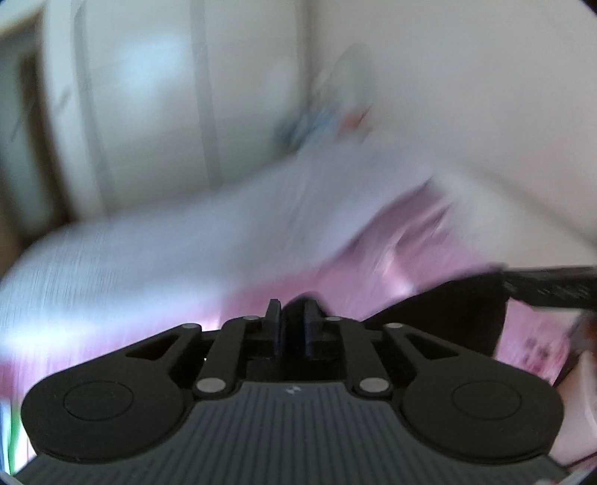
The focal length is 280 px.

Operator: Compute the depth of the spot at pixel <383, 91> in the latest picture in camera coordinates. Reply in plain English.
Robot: 1.19 m or so.
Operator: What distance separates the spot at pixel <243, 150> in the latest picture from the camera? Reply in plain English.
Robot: That's 1.86 m.
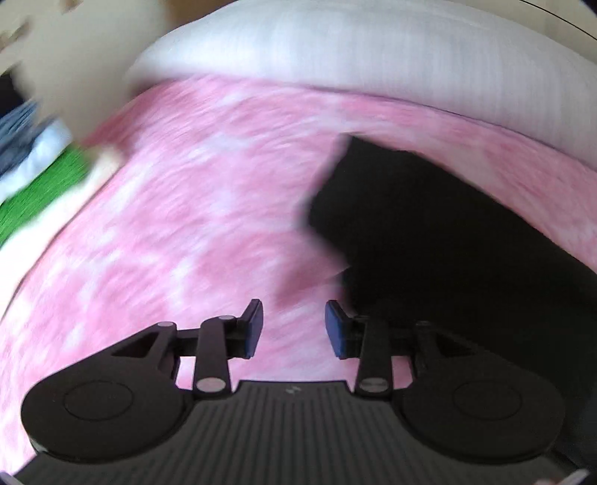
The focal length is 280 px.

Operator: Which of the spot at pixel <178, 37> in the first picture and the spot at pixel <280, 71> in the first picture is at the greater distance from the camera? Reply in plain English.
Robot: I think the spot at pixel <280, 71> in the first picture.
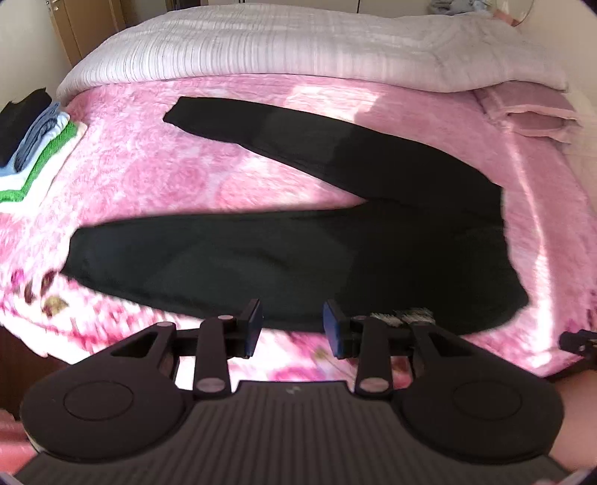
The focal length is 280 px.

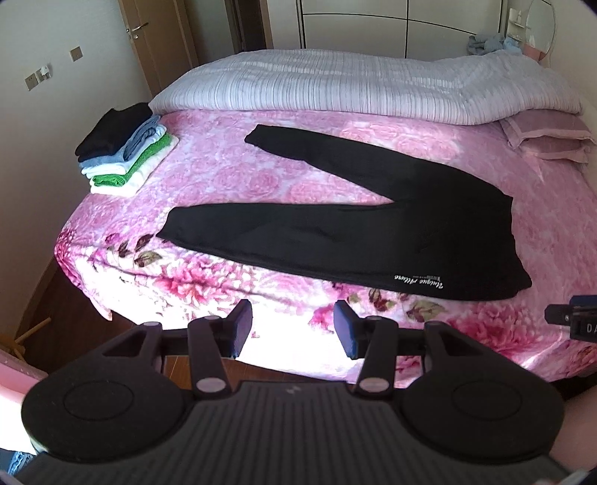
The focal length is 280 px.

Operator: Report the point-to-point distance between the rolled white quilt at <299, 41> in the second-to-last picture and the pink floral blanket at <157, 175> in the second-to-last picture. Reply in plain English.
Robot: Around 0.58 m, point to point.
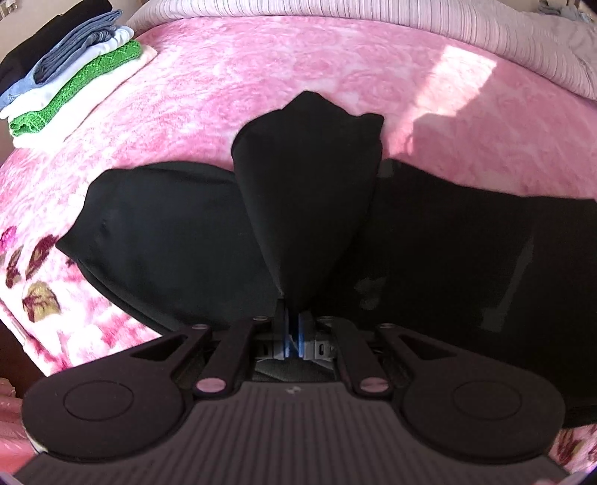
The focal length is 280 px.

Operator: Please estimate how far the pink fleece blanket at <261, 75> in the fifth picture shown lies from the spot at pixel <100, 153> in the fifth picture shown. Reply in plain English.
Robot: I get 0.26 m.
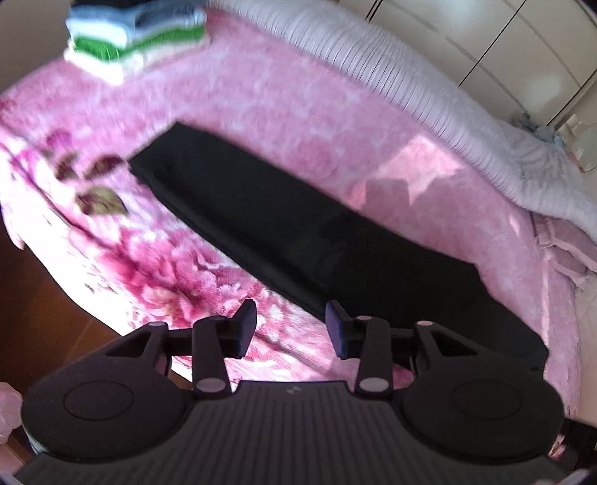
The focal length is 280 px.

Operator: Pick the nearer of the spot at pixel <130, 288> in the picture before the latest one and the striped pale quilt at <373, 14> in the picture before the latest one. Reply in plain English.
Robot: The spot at pixel <130, 288> in the picture before the latest one is nearer the lens.
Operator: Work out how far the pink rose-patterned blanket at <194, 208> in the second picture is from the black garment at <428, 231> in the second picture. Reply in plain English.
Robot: Straight line: 0.19 m.
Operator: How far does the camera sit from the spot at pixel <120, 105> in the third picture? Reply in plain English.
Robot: Around 0.68 m.
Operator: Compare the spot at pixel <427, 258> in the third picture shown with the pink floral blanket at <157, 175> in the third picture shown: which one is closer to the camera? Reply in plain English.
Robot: The spot at pixel <427, 258> in the third picture shown is nearer.
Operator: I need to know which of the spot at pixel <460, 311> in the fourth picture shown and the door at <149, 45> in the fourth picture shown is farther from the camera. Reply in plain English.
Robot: The door at <149, 45> in the fourth picture shown sits farther back.
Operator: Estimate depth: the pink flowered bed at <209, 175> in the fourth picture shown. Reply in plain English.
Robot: It's roughly 0.81 m from the lens.
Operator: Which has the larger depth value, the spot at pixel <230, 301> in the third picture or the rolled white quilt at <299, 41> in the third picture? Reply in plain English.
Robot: the rolled white quilt at <299, 41> in the third picture
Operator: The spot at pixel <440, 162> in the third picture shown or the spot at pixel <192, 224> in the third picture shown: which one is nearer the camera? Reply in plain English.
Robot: Going with the spot at pixel <192, 224> in the third picture shown.
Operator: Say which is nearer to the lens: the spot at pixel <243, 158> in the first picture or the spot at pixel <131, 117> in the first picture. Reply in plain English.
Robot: That would be the spot at pixel <131, 117> in the first picture.
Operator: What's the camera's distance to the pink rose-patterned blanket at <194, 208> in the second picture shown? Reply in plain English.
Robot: Its depth is about 0.23 m.
